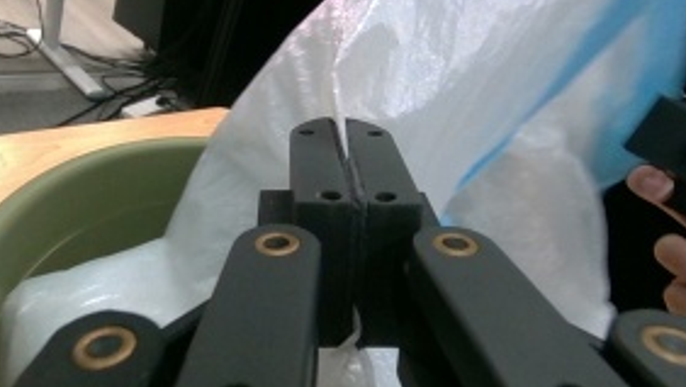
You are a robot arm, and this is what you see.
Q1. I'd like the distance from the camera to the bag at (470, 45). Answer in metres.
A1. Roughly 0.155 m.

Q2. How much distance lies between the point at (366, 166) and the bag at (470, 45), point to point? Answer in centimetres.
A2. About 7.6 cm apart.

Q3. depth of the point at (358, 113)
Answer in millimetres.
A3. I'd estimate 133 mm.

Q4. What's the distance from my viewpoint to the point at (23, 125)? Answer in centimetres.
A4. Close to 148.8 cm.

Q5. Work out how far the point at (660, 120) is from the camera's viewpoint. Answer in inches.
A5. Close to 7.9 in.

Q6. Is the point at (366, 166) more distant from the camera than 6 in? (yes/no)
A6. no

